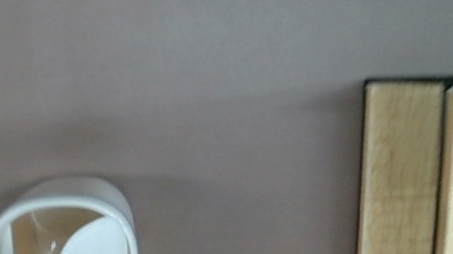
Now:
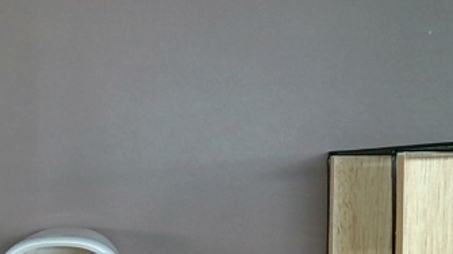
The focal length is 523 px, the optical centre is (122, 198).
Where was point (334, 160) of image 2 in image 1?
[371, 89]
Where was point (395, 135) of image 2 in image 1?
[446, 56]
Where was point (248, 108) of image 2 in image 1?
[271, 31]
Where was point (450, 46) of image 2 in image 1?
out of view
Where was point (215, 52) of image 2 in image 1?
out of view
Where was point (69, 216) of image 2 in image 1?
[73, 163]
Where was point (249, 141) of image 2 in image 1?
[272, 69]
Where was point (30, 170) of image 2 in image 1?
[26, 114]
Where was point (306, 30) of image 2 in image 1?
out of view
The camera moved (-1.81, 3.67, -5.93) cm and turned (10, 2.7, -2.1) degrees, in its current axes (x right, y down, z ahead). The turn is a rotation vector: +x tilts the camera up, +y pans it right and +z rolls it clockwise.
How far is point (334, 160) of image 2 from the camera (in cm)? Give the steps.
Same point in image 1: (371, 89)
Lens distortion: small
With the camera's turn undone = (371, 89) rotated by (-10, -2.7, 2.1) degrees = (339, 191)
Shift in y = 191 − 160 = 31 px
Pixels from centre = 191 − 198 = -7 px
Depth = (focal length × move down − pixels from centre × move ahead) / shift = (523 × 3.67 − (-7) × (-5.93)) / 31 = (1919.41 − 41.51) / 31 = 1877.9 / 31 = 60.6 cm
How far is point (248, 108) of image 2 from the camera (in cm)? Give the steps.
Same point in image 1: (271, 31)
Lens distortion: small
With the camera's turn undone = (271, 31) rotated by (-10, -2.7, 2.1) degrees = (244, 133)
Shift in y = 133 − 108 = 25 px
Pixels from centre = 133 − 198 = -65 px
Depth = (focal length × move down − pixels from centre × move ahead) / shift = (523 × 3.67 − (-65) × (-5.93)) / 25 = (1919.41 − 385.45) / 25 = 1533.96 / 25 = 61.4 cm
